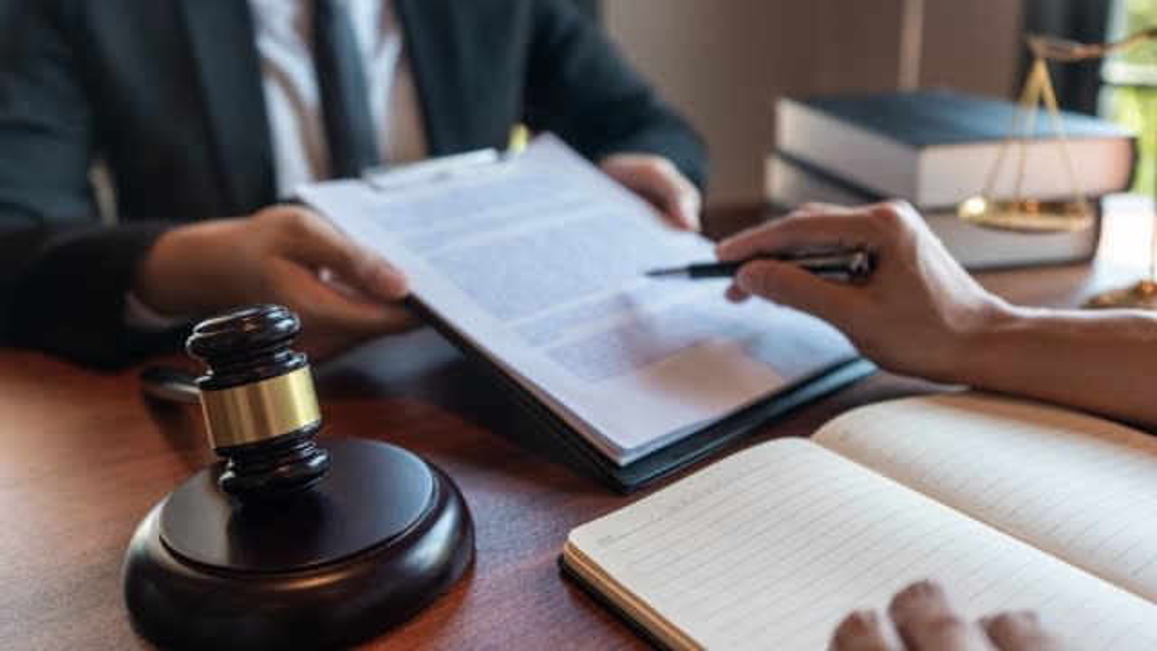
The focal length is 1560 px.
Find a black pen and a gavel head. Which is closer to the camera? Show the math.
Black pen: pixel (801, 261), depth ≈ 83.2 cm
Gavel head: pixel (259, 402), depth ≈ 64.5 cm
Comparison: 64.5 < 83.2
Answer: gavel head
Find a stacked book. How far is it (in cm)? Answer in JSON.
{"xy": [946, 163], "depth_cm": 101.2}
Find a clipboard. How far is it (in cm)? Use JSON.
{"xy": [550, 411], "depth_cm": 76.0}
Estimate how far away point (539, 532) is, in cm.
69.7
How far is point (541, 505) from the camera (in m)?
0.72
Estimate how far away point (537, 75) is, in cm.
139.7
